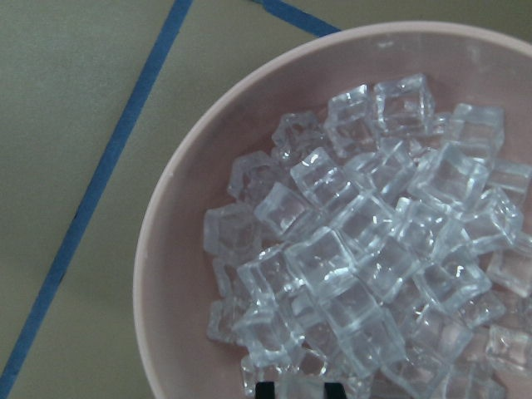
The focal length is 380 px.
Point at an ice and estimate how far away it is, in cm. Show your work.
Location: (403, 100)
Endpoints: (374, 108), (433, 103)
Apparent span = sqrt((433 - 374)^2 + (108 - 103)^2) = 59 px
Actual span: about 2.6 cm
Depth = focal length * actual span / apparent span = 380 * 2.6 / 59 = 16.7 cm
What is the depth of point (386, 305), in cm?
18.0
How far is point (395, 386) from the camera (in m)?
0.186
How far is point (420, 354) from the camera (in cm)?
18.3
